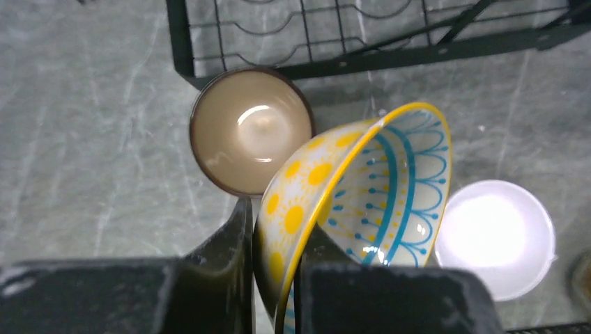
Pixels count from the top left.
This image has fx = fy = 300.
Q: What's the depth of the spot at (550, 67) in this frame in metres? Tell me briefly.
A: The spot at (550, 67) sits about 0.332 m away.
Q: What's the depth of the spot at (431, 97) in this frame in metres? Tell me briefly.
A: The spot at (431, 97) sits about 0.334 m away.
Q: What's the depth of the spot at (230, 227) in this frame in metres? Tell me briefly.
A: The spot at (230, 227) sits about 0.103 m away.
Q: What's the depth of the spot at (527, 14) in this frame in metres? Tell me briefly.
A: The spot at (527, 14) sits about 0.334 m away.
Q: What's the depth of the spot at (499, 108) in this frame in metres? Tell me briefly.
A: The spot at (499, 108) sits about 0.332 m away.
Q: What's the depth of the spot at (421, 133) in this frame in metres? Tell me briefly.
A: The spot at (421, 133) sits about 0.144 m away.
Q: What distance separates the spot at (111, 85) from the camera in metres? Tell me briefly.
A: 0.341 m or so.
